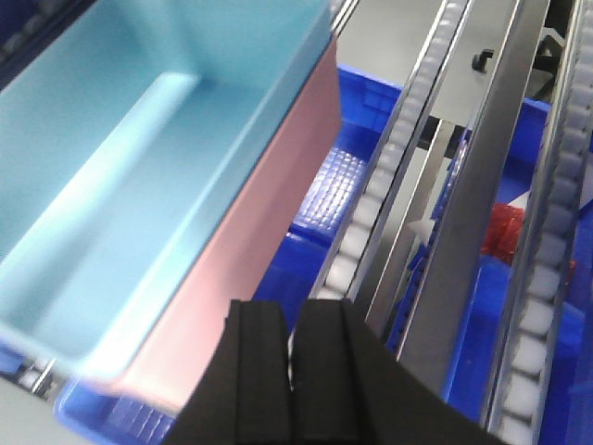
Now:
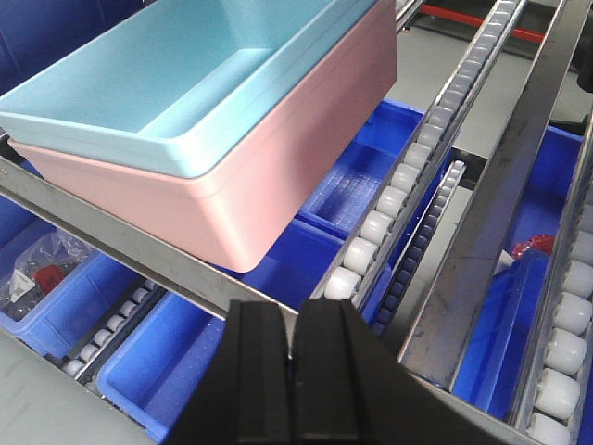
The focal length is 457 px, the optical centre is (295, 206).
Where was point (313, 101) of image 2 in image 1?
[248, 213]
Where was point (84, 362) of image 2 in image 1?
[40, 373]
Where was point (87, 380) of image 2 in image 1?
[45, 390]
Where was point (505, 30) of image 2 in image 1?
[461, 19]
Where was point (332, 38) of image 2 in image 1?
[265, 137]
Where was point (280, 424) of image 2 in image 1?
on the gripper
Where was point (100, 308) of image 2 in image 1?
hidden
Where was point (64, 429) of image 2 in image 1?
[32, 422]
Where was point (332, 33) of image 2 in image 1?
[264, 133]
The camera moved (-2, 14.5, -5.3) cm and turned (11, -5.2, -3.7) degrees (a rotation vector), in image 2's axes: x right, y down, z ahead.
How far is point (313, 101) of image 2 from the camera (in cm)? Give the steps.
In image 1: (248, 213)
Lens distortion: small
Corrected for the turn = (248, 213) rotated by (-11, 5.2, 3.7) degrees = (286, 300)
Parallax in y = 300 - 101 = 199 px
Pixels from centre = 300 - 206 = 94 px
Depth = (focal length × move down - pixels from centre × move ahead) / parallax = (457 × 14.5 - 94 × (-5.3)) / 199 = (6626.5 - (-498.2)) / 199 = 7124.7 / 199 = 35.8 cm
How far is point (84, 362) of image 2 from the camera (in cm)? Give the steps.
In image 1: (40, 373)
Lens distortion: small
Corrected for the turn = (40, 373) rotated by (-11, 5.2, 3.7) degrees = (59, 453)
Parallax in y = 453 - 362 = 91 px
Pixels from centre = 453 - 206 = 247 px
Depth = (focal length × move down - pixels from centre × move ahead) / parallax = (457 × 14.5 - 247 × (-5.3)) / 91 = (6626.5 - (-1309.1)) / 91 = 7935.6 / 91 = 87.2 cm
